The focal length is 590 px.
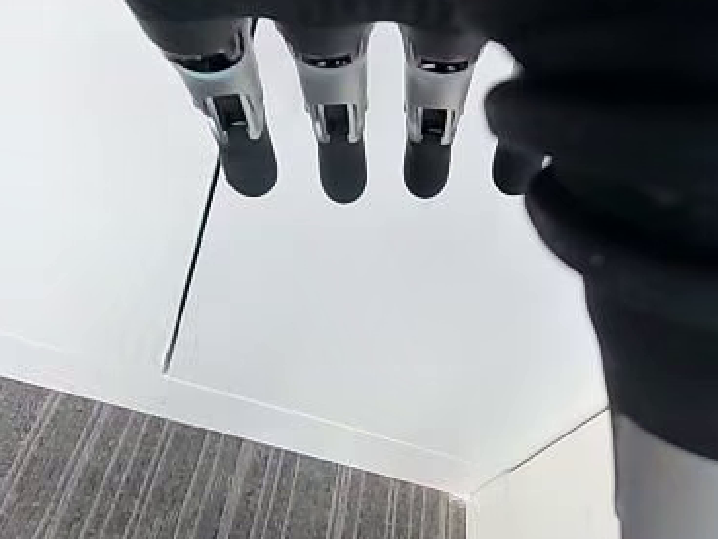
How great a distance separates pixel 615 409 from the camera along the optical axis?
8.1cm

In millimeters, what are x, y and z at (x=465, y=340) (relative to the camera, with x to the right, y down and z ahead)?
(96, 63, 531)

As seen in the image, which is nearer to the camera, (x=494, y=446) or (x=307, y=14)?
(x=307, y=14)

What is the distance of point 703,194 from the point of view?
56mm

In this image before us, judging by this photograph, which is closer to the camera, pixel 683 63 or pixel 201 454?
pixel 683 63

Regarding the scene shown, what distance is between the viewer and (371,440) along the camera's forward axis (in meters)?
0.716

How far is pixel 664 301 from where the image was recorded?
2.51 inches

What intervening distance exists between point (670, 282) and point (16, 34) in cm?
44.3

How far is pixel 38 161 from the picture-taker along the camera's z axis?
1.565ft

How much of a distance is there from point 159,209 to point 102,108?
3.61 inches

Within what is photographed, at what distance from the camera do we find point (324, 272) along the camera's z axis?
1.650 feet

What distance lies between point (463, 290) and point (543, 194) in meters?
0.410

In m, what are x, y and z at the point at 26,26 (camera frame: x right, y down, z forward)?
(-0.205, -0.153, 0.390)

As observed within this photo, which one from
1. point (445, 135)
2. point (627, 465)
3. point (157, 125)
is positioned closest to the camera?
point (627, 465)

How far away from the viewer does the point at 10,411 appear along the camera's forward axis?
2.329ft

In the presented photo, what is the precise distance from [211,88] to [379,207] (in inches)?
11.08

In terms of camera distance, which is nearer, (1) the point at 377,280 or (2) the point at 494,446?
(1) the point at 377,280

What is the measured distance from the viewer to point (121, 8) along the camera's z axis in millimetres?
365

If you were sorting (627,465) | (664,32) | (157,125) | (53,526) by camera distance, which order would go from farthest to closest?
(53,526)
(157,125)
(627,465)
(664,32)

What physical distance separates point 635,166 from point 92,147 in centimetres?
46.0

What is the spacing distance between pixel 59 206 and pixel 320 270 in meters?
0.214

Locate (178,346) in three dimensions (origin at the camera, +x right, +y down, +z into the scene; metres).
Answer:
(-0.178, 0.075, 0.632)

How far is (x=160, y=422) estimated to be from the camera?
0.750 m
